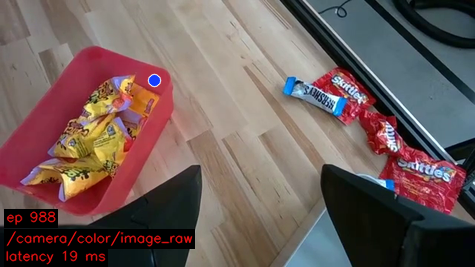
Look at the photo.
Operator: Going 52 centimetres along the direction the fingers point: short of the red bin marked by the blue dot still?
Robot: nope
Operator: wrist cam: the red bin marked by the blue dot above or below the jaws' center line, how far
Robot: up: 1.0 centimetres
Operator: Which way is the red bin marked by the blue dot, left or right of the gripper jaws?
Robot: left
